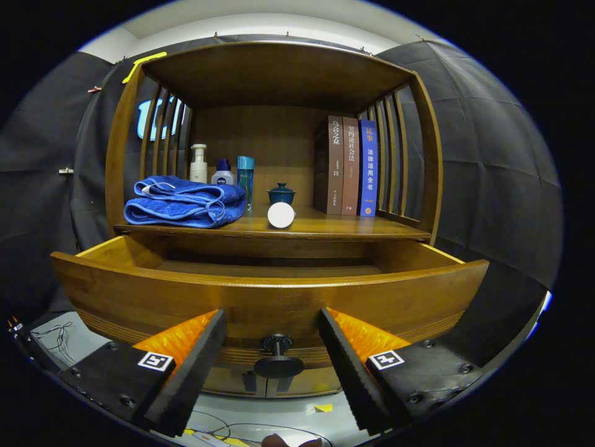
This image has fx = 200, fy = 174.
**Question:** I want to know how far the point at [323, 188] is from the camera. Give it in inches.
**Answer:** 19.0 in

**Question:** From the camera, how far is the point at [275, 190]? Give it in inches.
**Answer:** 18.9 in

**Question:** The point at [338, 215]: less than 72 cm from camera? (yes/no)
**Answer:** Yes

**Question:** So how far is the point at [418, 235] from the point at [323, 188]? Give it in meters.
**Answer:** 0.262 m

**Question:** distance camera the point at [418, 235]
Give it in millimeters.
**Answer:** 291 mm

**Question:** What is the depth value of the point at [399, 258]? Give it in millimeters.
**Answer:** 342 mm

